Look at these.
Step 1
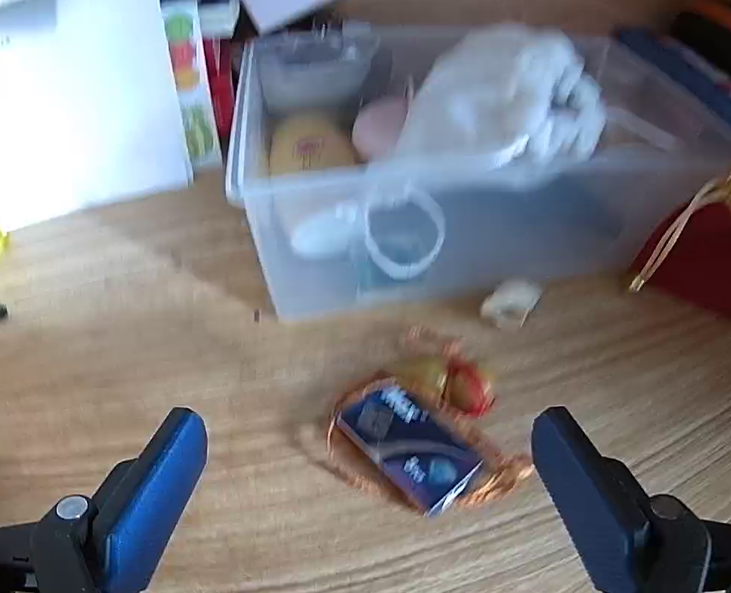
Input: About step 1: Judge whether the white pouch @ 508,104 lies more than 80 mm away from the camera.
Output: yes
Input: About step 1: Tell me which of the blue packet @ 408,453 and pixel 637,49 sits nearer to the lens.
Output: It's the blue packet @ 408,453.
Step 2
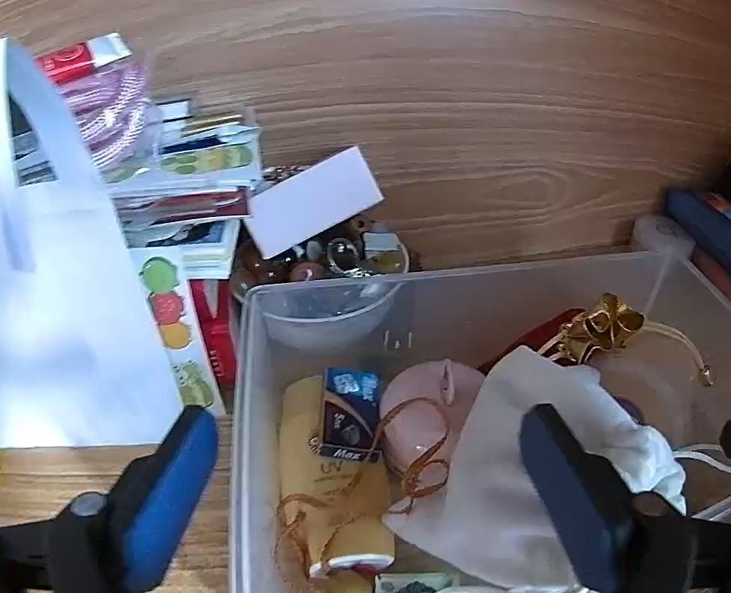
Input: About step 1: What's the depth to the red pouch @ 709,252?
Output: Maybe 177 mm.
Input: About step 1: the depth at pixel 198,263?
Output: It's 220 mm away.
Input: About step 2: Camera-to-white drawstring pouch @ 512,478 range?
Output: Roughly 117 mm from the viewpoint.
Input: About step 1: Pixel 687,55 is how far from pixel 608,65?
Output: Just about 152 mm.
